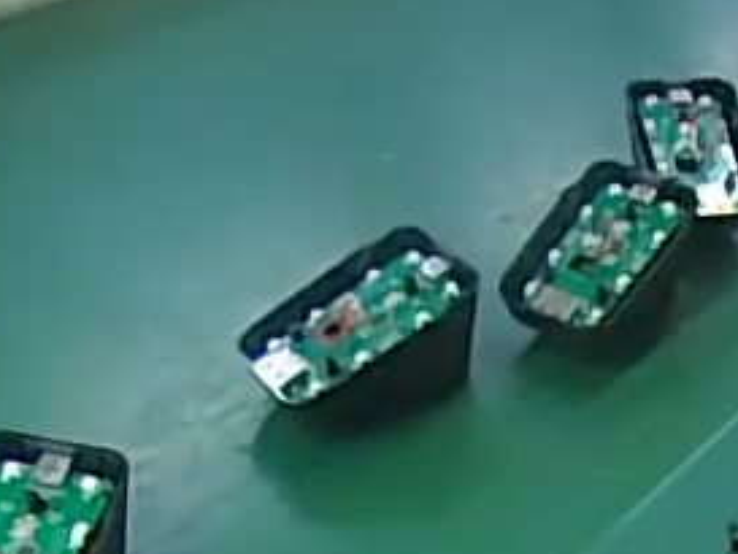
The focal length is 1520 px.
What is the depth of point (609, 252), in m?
0.501
